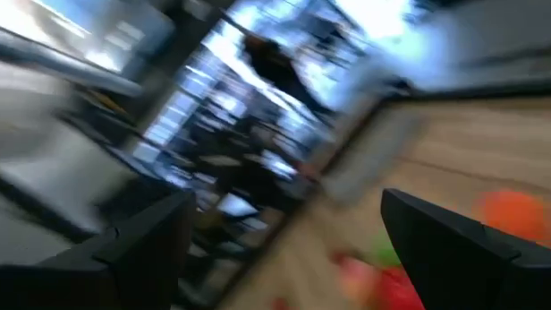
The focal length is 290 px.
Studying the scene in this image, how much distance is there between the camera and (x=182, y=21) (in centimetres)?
301.2

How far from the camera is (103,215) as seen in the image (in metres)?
2.763

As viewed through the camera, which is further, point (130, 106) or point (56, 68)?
point (130, 106)

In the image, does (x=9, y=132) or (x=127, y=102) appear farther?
(x=127, y=102)

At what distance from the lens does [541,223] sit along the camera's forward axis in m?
0.291

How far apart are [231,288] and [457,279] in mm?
757

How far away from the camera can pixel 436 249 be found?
0.081m

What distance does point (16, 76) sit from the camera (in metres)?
2.381

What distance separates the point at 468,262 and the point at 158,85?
11.169 feet

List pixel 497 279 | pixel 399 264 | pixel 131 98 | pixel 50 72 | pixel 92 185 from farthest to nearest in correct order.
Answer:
pixel 131 98 → pixel 92 185 → pixel 50 72 → pixel 399 264 → pixel 497 279

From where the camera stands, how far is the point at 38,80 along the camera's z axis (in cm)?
255.4

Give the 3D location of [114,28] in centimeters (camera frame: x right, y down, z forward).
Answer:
(-167.4, -131.2, 294.2)

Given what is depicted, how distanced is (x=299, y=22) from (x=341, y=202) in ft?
9.365

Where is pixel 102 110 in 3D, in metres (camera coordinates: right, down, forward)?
(-1.831, -0.468, 3.015)

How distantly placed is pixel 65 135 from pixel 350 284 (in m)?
3.326

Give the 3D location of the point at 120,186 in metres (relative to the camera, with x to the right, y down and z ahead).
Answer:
(-1.508, 0.308, 2.787)

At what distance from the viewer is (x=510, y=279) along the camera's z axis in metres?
0.060

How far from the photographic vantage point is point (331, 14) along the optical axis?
3.024 m

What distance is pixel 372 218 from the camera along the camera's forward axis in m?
0.498

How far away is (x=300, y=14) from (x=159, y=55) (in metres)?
1.548

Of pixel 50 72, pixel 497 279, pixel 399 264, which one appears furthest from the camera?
pixel 50 72

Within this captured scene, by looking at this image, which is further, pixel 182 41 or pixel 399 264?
pixel 182 41

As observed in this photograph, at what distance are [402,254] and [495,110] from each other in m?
0.457
